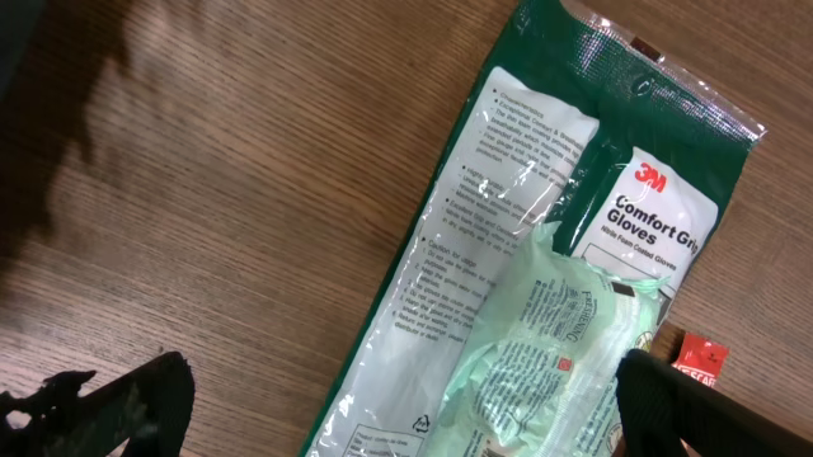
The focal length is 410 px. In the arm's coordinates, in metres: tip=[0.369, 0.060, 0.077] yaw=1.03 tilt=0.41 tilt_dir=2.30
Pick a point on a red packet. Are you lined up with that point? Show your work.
Red packet: at (704, 354)
Going straight down, the gripper lands at: (381, 294)
Error right in the image ≈ 0.159 m
Error up in the image ≈ -0.034 m
Image right, in the arm's axes = (cos(yaw), sin(yaw)) = (cos(1.03), sin(1.03)) = (0.515, 0.857)
Image up, in the arm's axes = (-sin(yaw), cos(yaw)) = (-0.857, 0.515)
Move = error right · image right + error up · image up = 0.159 · (0.515, 0.857) + (-0.034) · (-0.857, 0.515) = (0.111, 0.119) m
Target = tip + move = (0.369, 0.060) + (0.111, 0.119) = (0.480, 0.179) m
Length of the move = √(0.111² + 0.119²) = 0.163 m
Lined up (within 0.02 m)? 0.163 ≥ 0.02, so no
